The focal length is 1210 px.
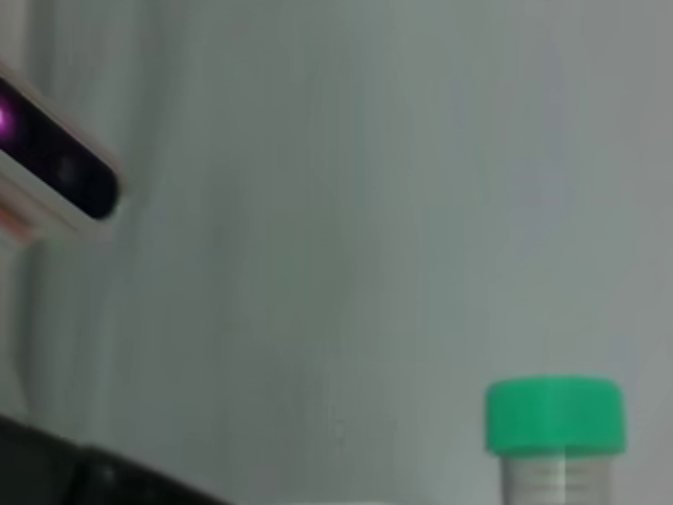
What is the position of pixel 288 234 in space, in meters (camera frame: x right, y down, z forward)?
(-0.037, -0.014, 0.939)

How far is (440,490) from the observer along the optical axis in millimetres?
751

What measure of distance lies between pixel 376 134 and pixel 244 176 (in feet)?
0.673

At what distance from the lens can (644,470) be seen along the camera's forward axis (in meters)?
0.601

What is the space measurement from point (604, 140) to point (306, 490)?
0.387 metres

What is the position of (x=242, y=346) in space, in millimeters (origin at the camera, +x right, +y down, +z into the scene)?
(-78, 79, 1005)

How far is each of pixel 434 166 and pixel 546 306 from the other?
14.2 centimetres

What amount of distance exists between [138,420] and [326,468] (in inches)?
15.27

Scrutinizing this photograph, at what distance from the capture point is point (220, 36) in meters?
1.056

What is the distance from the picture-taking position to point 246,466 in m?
0.991

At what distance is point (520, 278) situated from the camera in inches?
27.18

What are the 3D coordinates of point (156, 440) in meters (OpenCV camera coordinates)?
(-0.175, 0.184, 1.166)

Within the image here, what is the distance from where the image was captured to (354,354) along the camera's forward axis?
84.6 cm

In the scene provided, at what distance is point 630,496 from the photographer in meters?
0.609

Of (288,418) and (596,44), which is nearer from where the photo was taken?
(596,44)

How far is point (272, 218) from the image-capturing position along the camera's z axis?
0.963 meters

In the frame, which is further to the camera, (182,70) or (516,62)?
(182,70)

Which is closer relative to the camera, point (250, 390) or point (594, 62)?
point (594, 62)

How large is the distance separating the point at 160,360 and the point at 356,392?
1.208 feet

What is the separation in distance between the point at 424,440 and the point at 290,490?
191 millimetres

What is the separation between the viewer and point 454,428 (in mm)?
741
